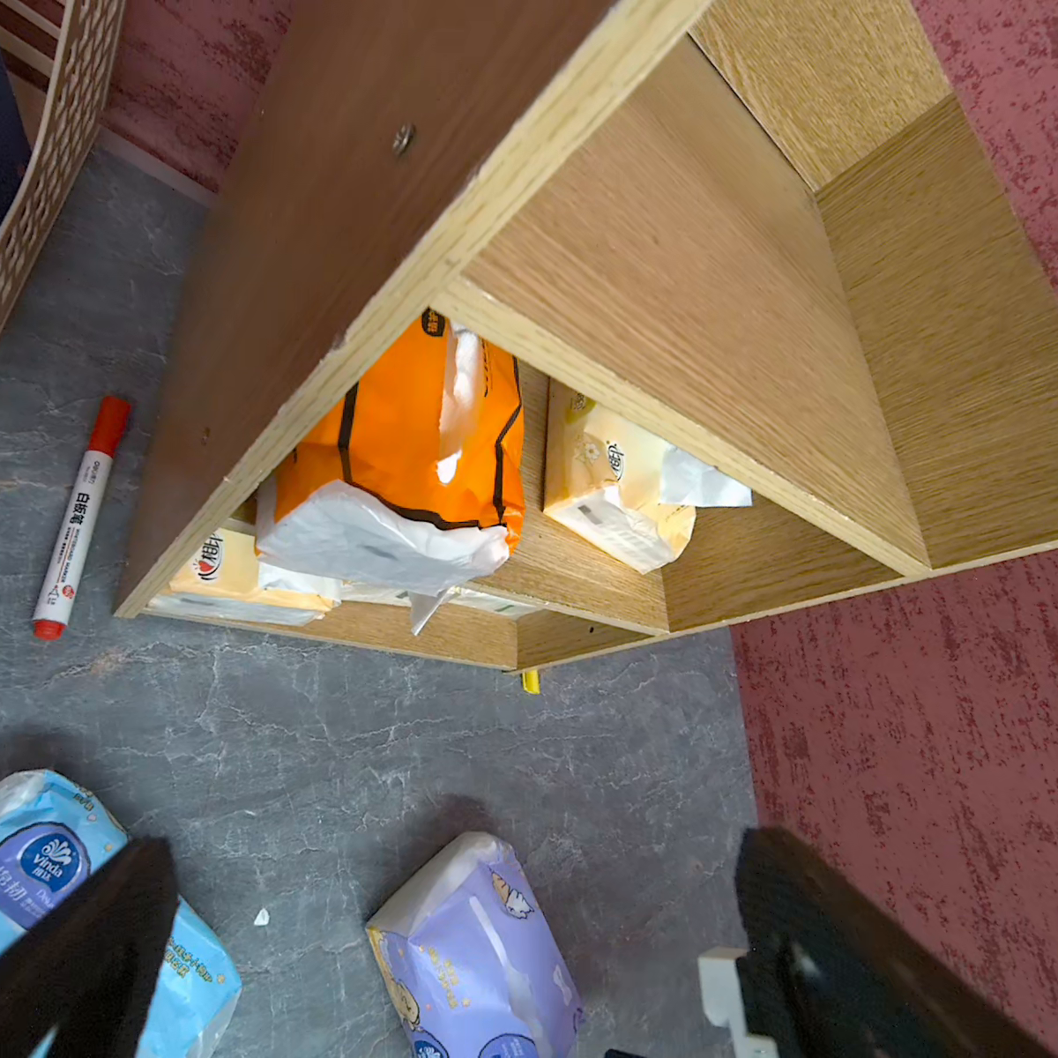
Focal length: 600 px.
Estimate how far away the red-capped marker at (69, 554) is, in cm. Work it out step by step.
True size ≈ 14.5 cm
Edges: (44, 639), (117, 398)
Apparent size = √((117 - 44)² + (639 - 398)²) = 252 px
Depth = focal length × true size / apparent size = 600 × 14.5 / 252 = 34.5 cm
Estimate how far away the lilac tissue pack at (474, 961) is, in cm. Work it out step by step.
True size ≈ 11.1 cm
Edges: (389, 995), (550, 931)
Apparent size = √((550 - 389)² + (995 - 931)²) = 173 px
Depth = focal length × true size / apparent size = 600 × 11.1 / 173 = 38.5 cm
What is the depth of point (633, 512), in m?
0.341
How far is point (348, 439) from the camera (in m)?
0.211
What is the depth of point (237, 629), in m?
0.398
